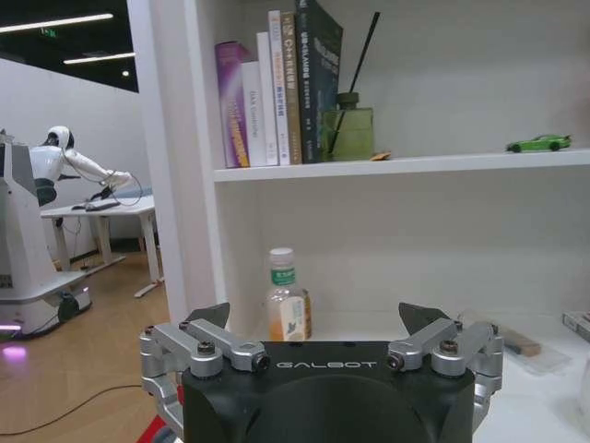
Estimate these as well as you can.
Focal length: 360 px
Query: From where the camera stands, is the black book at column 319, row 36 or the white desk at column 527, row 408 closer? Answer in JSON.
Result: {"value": "white desk"}
